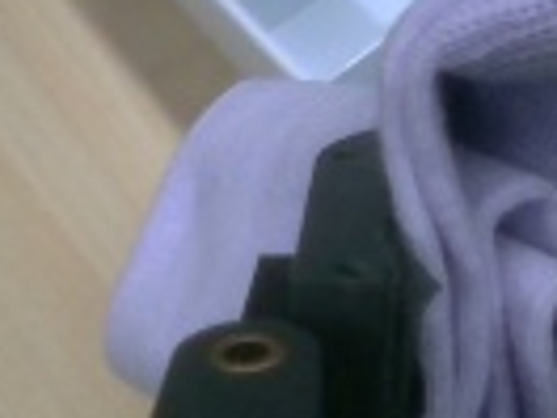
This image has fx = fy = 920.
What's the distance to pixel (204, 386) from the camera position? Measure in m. 0.067 metres
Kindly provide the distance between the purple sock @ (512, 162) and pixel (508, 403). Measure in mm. 23 millimetres
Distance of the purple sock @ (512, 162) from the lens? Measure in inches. 3.5 inches
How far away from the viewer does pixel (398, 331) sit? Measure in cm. 7.7 centimetres
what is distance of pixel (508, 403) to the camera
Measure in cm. 8.1 centimetres
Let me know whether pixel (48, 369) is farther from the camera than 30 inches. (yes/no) No
